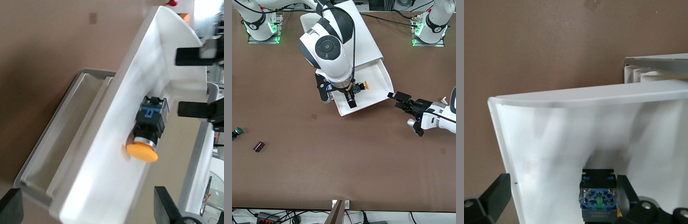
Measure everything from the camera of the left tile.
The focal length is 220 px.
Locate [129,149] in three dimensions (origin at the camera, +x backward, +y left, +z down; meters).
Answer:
(-0.272, -0.022, 0.045)

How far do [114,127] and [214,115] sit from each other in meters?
0.16

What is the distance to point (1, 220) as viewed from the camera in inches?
4.63

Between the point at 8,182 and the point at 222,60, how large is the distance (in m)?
0.38

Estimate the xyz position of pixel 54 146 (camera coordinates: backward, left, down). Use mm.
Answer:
(-445, 118, 70)

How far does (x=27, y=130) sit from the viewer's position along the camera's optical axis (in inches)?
15.89

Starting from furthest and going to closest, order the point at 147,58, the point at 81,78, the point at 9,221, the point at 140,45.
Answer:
1. the point at 81,78
2. the point at 147,58
3. the point at 140,45
4. the point at 9,221

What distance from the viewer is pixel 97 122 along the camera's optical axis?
208 millimetres

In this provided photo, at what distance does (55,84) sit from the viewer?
1.445ft

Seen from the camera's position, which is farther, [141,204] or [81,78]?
[81,78]

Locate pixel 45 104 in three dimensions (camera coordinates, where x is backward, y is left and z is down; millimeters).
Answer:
(-429, 131, -14)

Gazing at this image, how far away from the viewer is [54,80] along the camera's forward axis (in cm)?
43.6

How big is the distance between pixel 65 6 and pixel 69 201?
370 millimetres

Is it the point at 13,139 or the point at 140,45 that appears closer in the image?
the point at 140,45

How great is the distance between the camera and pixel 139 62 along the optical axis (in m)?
0.26

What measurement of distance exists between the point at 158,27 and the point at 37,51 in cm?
21.6

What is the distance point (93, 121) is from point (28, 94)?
0.22 m

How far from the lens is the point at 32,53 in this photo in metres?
0.38

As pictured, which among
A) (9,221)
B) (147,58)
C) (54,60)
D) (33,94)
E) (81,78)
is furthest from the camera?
(81,78)

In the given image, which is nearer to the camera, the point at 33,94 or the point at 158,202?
the point at 158,202

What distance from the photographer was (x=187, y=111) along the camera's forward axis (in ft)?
1.12

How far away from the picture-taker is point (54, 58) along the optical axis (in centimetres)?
42.2

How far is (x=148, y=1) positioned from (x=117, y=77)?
0.62 metres
